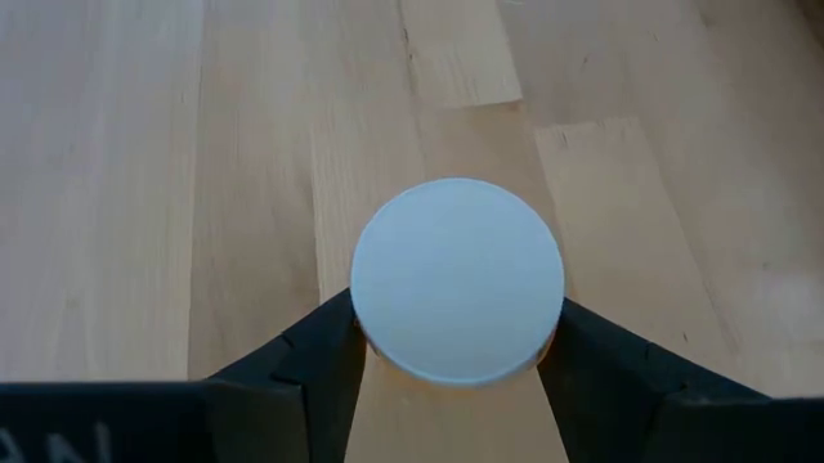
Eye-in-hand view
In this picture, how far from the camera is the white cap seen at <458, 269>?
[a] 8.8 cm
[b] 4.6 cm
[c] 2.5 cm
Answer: [a]
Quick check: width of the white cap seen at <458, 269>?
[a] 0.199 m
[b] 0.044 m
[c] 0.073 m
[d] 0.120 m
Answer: [b]
